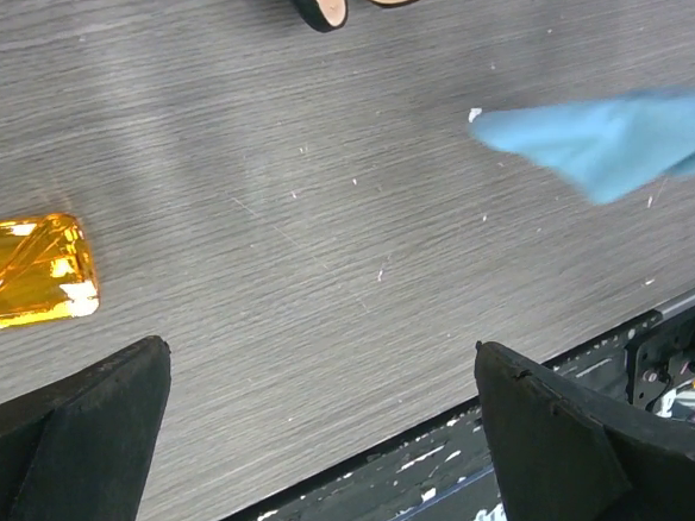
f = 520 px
What is the depth gap between the gripper fingertips and the light blue cloth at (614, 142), along the approach direction only?
=> Along the gripper's pointing direction, the light blue cloth lies ahead of the fingertips by 107 millimetres.
To grab the light blue cloth, do I steer left or right?
=> In the photo, the light blue cloth is found to the right of the gripper.
